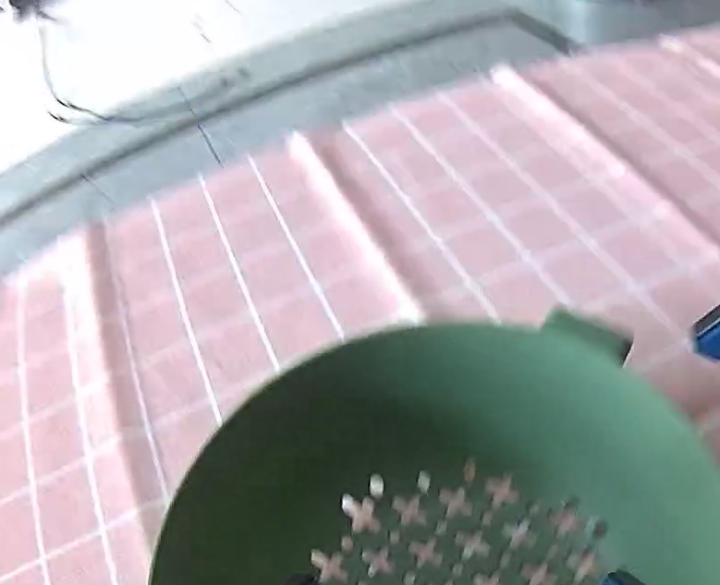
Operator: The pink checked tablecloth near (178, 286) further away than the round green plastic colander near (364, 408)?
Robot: yep
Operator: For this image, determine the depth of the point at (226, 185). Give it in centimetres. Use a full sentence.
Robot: Along the camera's viewing axis, the point at (226, 185) is 49.1 centimeters out.
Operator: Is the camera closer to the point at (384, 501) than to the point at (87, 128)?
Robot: yep
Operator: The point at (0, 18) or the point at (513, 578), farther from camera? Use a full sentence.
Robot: Between the point at (513, 578) and the point at (0, 18), the one that lies farther from the camera is the point at (0, 18).
